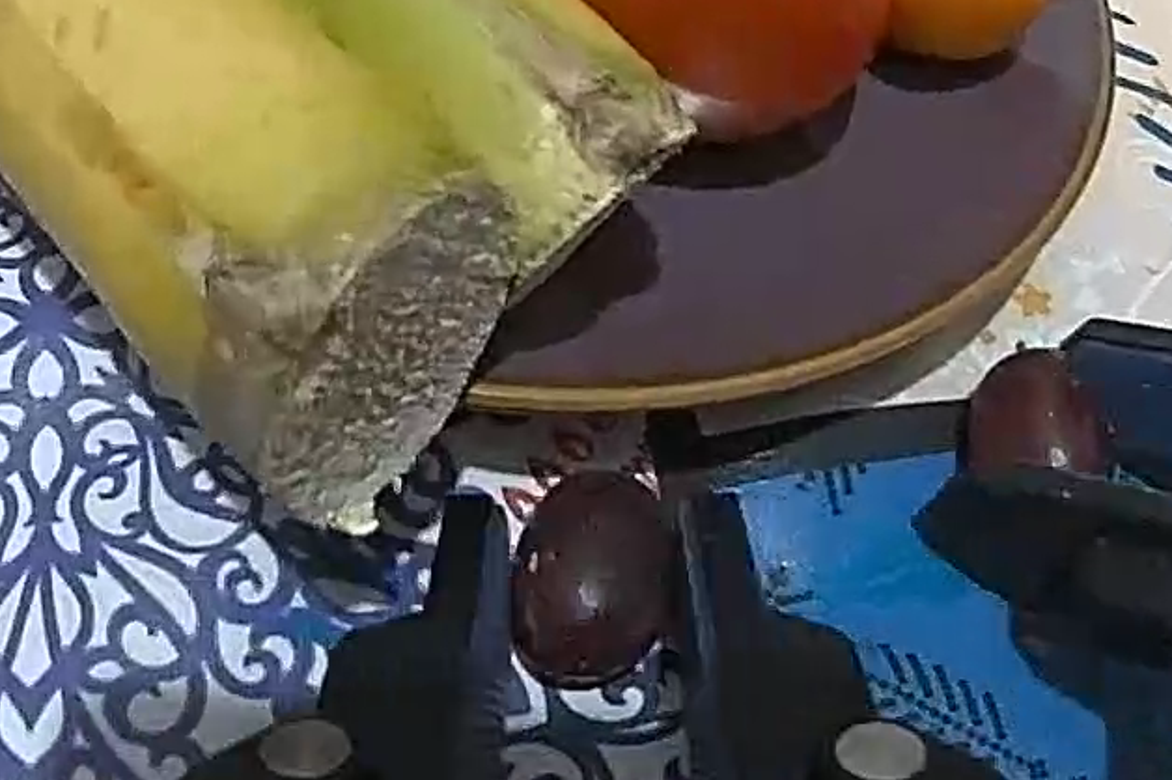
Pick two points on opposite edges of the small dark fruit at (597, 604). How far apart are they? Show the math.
True size ≈ 2.3 cm
Edges: (597, 473), (597, 685)
Size in pixels = 685 − 473 = 212 px
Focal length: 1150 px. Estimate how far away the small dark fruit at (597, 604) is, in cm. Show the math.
Depth = focal length × true size ÷ size in pixels = 1150 × 2.3 ÷ 212 = 12.5 cm
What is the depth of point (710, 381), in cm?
12.2
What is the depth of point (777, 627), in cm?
9.7
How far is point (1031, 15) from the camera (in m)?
0.166
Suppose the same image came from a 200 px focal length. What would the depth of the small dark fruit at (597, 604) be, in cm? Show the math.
Depth = focal length × true size ÷ size in pixels = 200 × 2.3 ÷ 212 = 2.2 cm
